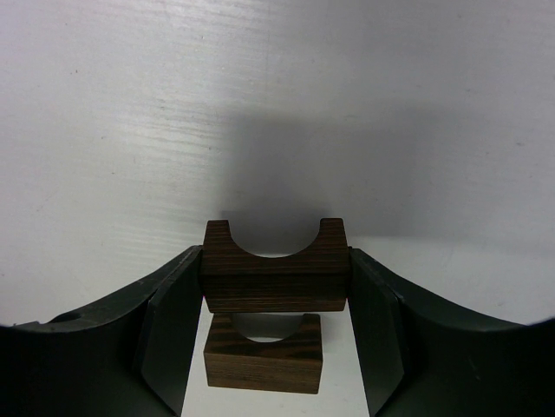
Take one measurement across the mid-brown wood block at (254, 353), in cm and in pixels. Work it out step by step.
Real span: about 5.8 cm
Endpoints: (204, 353), (322, 353)
Span in pixels = 322 - 204 = 118 px
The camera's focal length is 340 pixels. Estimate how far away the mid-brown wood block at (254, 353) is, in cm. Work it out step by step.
Depth = focal length * real span / span in pixels = 340 * 5.8 / 118 = 16.7 cm
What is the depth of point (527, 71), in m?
0.121
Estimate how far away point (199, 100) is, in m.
0.133
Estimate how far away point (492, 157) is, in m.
0.138
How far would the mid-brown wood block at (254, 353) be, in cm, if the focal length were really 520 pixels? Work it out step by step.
Depth = focal length * real span / span in pixels = 520 * 5.8 / 118 = 25.6 cm
